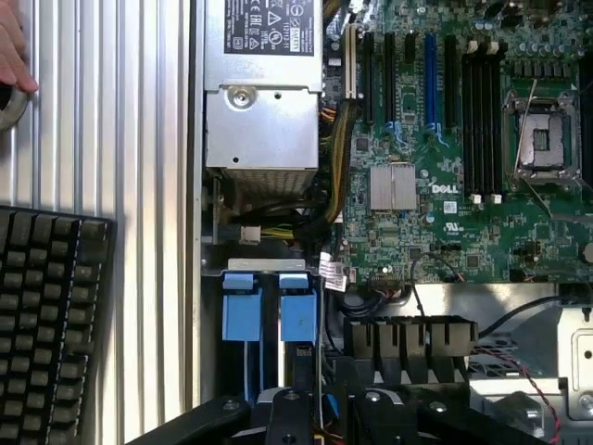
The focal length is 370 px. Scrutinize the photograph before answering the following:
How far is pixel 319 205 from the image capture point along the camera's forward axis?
0.27 m

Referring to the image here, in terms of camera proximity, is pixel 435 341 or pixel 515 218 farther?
pixel 515 218

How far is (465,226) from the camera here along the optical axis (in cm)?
35.3

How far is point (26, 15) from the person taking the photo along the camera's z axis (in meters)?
0.36

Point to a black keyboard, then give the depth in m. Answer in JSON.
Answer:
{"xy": [46, 324], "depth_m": 0.320}

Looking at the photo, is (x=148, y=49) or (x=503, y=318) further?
(x=148, y=49)

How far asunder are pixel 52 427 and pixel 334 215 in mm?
306

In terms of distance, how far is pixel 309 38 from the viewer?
0.20 m

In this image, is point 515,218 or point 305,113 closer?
point 305,113

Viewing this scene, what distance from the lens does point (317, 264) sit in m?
0.30

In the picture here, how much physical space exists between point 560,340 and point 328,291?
187 millimetres

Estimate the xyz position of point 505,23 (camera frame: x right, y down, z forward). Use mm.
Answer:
(208, -202, 358)

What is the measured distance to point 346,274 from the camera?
1.133ft

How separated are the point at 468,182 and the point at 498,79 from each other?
0.350ft

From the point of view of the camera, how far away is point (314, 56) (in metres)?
0.20

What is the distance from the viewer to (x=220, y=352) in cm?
22.8

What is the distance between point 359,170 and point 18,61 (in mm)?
338

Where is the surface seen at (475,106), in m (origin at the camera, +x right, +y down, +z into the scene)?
(0.175, -0.118, 0.353)
